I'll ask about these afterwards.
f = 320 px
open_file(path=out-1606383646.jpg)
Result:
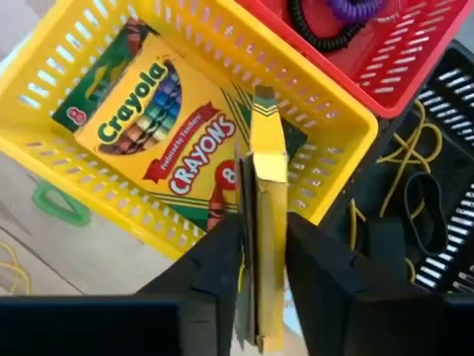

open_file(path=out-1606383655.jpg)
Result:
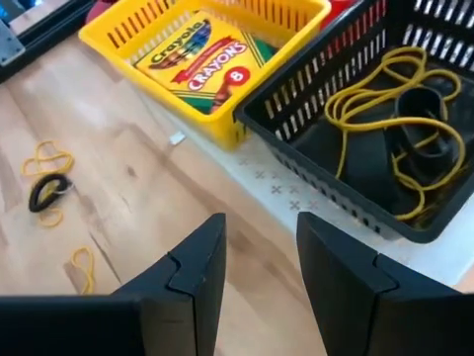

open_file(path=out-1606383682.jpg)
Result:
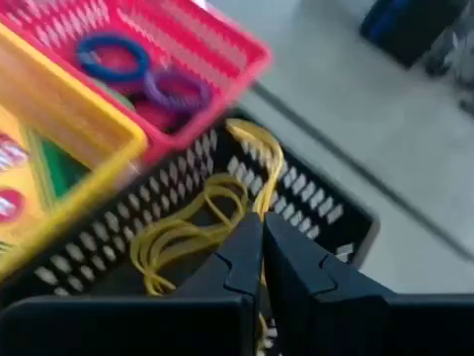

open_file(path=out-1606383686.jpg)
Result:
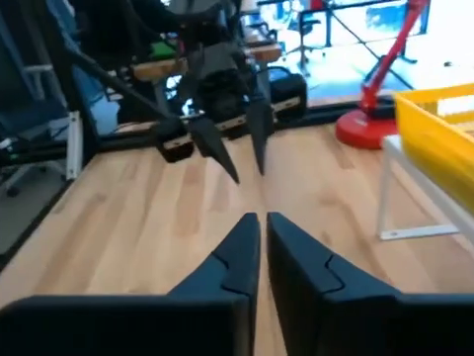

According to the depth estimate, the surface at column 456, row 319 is 0.035 metres from the camera.
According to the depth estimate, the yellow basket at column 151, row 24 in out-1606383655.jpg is 0.267 metres from the camera.
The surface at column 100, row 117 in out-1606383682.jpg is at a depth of 0.166 metres.
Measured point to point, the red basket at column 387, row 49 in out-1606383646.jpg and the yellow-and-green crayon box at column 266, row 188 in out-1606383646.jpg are 0.173 metres apart.
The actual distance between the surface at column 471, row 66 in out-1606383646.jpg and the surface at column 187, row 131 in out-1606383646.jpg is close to 0.163 metres.
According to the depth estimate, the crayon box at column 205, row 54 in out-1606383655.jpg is 0.233 metres from the camera.
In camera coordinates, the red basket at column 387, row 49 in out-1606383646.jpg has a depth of 0.207 metres.
